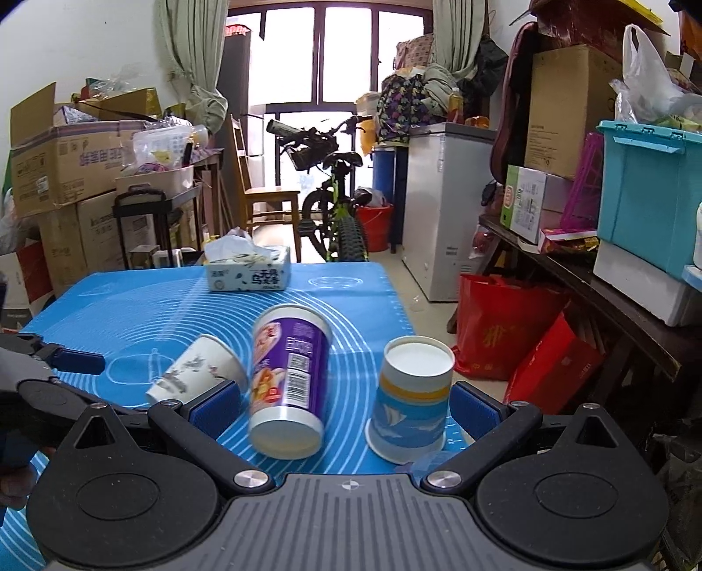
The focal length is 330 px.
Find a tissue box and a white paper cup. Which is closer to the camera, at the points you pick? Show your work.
Tissue box: pixel (247, 272), depth ~ 50.5 cm
White paper cup: pixel (406, 427), depth ~ 22.7 cm
Compare the depths: 22.7 < 50.5
Answer: white paper cup
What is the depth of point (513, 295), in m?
0.909
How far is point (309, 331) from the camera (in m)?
0.289
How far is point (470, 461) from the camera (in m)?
0.062
